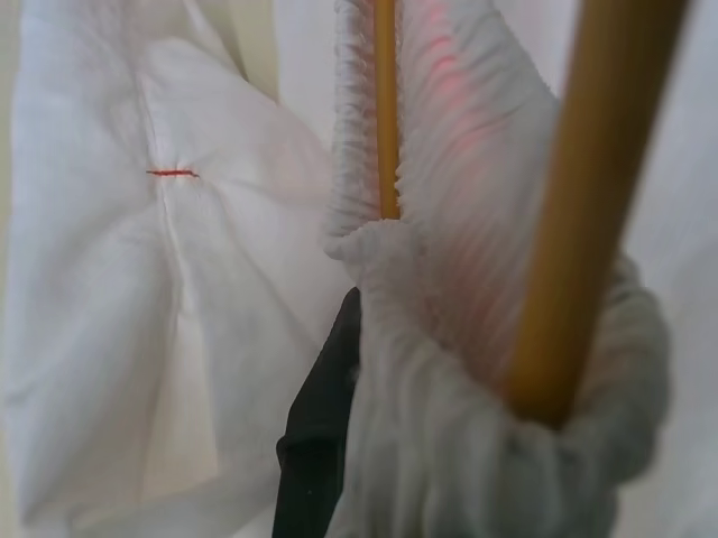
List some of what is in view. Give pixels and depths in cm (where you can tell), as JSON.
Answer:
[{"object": "wire hanger", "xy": [583, 213]}, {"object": "shorts", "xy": [448, 369], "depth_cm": 9.4}]

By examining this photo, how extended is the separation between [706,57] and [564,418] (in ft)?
0.357

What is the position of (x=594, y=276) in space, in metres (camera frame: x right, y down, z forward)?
(0.035, 0.001, 0.065)

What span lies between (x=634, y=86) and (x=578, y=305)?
30 mm

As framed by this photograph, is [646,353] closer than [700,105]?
Yes

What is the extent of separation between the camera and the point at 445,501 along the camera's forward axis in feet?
0.257

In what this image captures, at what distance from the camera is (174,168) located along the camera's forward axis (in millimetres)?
169

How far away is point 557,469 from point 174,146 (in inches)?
6.63

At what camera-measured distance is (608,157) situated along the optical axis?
82 mm

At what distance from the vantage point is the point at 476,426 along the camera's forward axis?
8.4 centimetres

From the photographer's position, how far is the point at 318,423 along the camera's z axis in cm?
6.9

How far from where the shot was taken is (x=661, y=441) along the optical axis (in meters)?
0.121

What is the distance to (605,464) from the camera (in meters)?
0.066

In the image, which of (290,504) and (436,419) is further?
(436,419)

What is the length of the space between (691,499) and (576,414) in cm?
8.8

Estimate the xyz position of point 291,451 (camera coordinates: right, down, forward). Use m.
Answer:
(-0.010, 0.026, 0.065)

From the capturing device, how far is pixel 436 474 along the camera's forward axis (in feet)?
0.268

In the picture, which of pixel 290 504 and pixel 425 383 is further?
pixel 425 383
